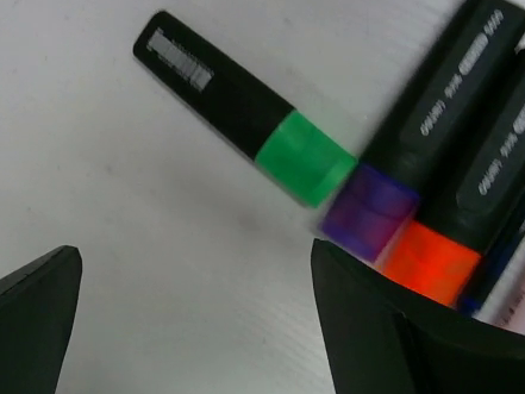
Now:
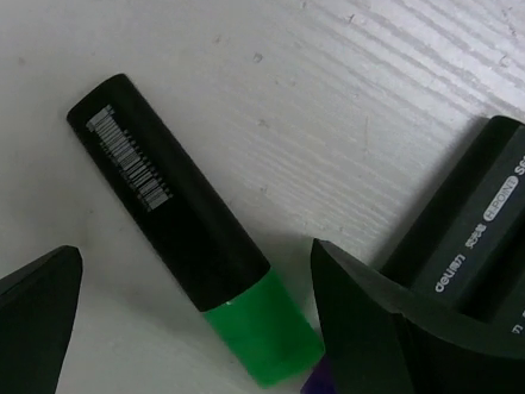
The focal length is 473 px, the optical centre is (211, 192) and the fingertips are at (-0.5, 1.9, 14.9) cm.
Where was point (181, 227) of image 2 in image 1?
[225, 96]
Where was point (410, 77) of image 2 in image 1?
out of view
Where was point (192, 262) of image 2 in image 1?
[233, 120]
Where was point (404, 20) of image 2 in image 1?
out of view
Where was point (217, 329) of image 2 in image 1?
[262, 166]
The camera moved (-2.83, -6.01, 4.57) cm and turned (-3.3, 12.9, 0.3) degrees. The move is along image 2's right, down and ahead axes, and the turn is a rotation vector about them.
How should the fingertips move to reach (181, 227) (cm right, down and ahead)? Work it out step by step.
In image 1: (225, 96)
Lens distortion: small
Corrected for the turn = (225, 96) rotated by (3.3, -12.9, -0.3) degrees = (116, 65)
Parallax in y = 65 − 227 = -162 px
Pixels from centre = 65 − 192 = -127 px
Depth = (focal length × move down − pixels from centre × move ahead) ÷ parallax = (473 × (-6.01) − (-127) × 4.57) ÷ (-162) = (-2842.73 − (-580.39)) ÷ (-162) = -2262.34 ÷ (-162) = 14.0 cm
Right of the camera = (x − centre x) × depth ÷ focal length = (181 − 211) × 14.0 ÷ 473 = -0.9 cm
Down from the camera = (y − centre y) × depth ÷ focal length = (227 − 192) × 14.0 ÷ 473 = 1.0 cm
From the fingertips = (right, down, depth) − fingertips = (-0.9, 1.0, 14.0) − (-0.5, 1.9, 14.9) = (-0.4, -0.9, -0.9) cm
Would closing now pinch that exact spot? maybe
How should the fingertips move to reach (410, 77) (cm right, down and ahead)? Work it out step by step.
In image 1: out of view, so can't triangulate
Depth ≈ 13.8 cm
Right of the camera = (x − centre x) × depth ÷ focal length = (410 − 211) × 13.8 ÷ 473 = 5.8 cm
Down from the camera = (y − centre y) × depth ÷ focal length = (77 − 192) × 13.8 ÷ 473 = -3.4 cm
From the fingertips = (right, down, depth) − fingertips = (5.8, -3.4, 13.8) − (-0.5, 1.9, 14.9) = (6.3, -5.3, -1.1) cm
Would closing now pinch that exact spot? no
